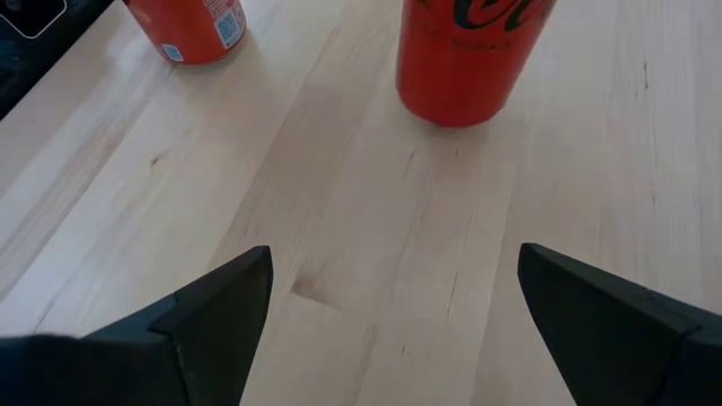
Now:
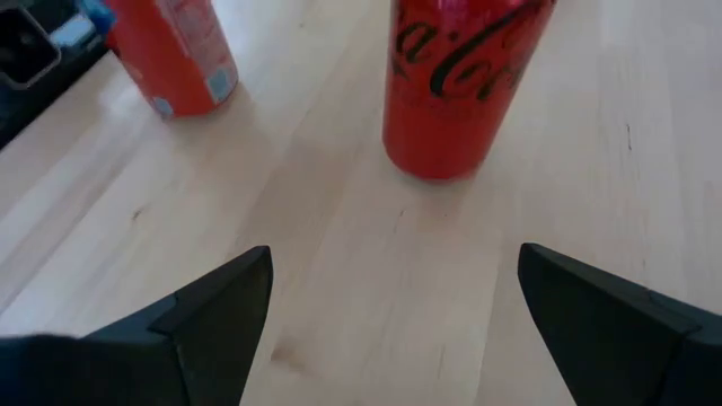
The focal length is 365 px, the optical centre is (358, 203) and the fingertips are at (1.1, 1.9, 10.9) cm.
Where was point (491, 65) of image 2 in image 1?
out of view
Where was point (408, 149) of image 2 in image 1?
[425, 90]
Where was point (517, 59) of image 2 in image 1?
out of view
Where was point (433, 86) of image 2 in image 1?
[457, 12]
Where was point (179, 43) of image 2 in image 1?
out of view
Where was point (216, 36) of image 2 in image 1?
out of view
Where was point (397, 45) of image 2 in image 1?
out of view
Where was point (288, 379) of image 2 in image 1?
[309, 307]
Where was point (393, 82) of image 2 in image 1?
[411, 13]
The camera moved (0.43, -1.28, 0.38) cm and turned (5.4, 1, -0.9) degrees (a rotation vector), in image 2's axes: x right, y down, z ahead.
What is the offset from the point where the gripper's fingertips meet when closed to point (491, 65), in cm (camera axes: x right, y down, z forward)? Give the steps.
Match in image 1: out of view, so can't triangulate
Depth ≈ 14.4 cm
Right of the camera = (x - centre x) * depth / focal length = (491 - 358) * 14.4 / 365 = 5.2 cm
Down from the camera = (y - centre y) * depth / focal length = (65 - 203) * 14.4 / 365 = -5.4 cm
Offset = (right, down, depth) - fingertips = (5.2, -5.4, 14.4) - (1.1, 1.9, 10.9) = (4.1, -7.3, 3.5) cm
Between the fingers? no
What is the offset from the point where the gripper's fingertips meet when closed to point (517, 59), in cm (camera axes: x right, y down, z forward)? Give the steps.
Match in image 1: out of view, so can't triangulate
Depth ≈ 14.7 cm
Right of the camera = (x - centre x) * depth / focal length = (517 - 358) * 14.7 / 365 = 6.4 cm
Down from the camera = (y - centre y) * depth / focal length = (59 - 203) * 14.7 / 365 = -5.8 cm
Offset = (right, down, depth) - fingertips = (6.4, -5.8, 14.7) - (1.1, 1.9, 10.9) = (5.3, -7.7, 3.8) cm
Between the fingers? no
